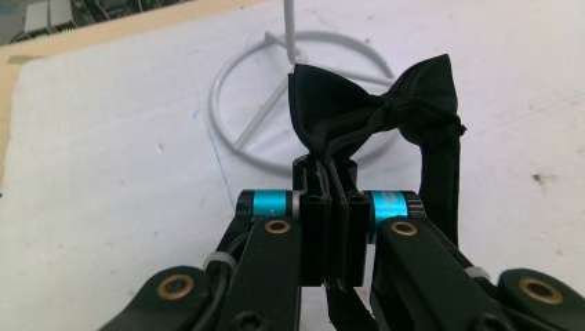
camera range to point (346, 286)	8 cm
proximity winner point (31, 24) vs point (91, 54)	point (91, 54)
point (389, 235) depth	7 cm
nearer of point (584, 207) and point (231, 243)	point (231, 243)
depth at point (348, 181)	9 cm
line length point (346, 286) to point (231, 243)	4 cm
